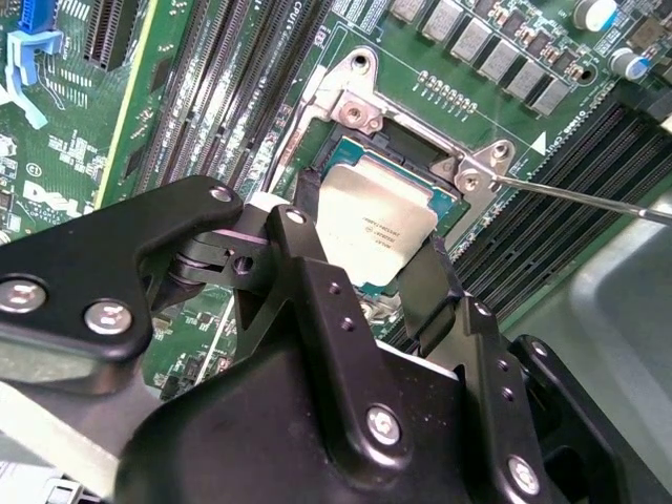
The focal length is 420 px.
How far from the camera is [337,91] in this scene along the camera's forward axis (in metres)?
0.13

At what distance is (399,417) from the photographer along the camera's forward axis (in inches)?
2.58

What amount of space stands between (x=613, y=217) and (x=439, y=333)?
85 millimetres

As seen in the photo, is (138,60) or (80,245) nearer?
(80,245)

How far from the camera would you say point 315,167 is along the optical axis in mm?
142

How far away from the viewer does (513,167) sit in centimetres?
14.4

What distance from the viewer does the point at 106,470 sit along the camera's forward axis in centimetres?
5.7

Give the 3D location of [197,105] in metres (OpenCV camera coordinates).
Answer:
(-0.043, -0.045, 0.130)

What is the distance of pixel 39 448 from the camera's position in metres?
0.06

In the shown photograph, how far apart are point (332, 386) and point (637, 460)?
77 millimetres

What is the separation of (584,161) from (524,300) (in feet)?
0.21

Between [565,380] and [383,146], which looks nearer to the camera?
[565,380]

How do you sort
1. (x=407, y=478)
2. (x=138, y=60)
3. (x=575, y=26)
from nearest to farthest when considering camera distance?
(x=407, y=478)
(x=138, y=60)
(x=575, y=26)

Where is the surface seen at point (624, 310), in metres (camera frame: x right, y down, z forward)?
(0.106, 0.023, 0.151)

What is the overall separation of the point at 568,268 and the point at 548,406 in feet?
0.27

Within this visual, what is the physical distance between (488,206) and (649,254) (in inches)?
2.47

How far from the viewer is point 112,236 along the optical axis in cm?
7.7

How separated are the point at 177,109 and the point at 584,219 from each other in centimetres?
14.7

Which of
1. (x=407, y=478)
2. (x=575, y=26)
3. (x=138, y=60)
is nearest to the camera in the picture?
(x=407, y=478)

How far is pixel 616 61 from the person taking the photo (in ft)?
0.40

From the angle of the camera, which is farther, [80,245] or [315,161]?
[315,161]

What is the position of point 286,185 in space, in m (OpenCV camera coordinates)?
(-0.017, -0.022, 0.147)

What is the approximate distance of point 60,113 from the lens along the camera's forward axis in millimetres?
135
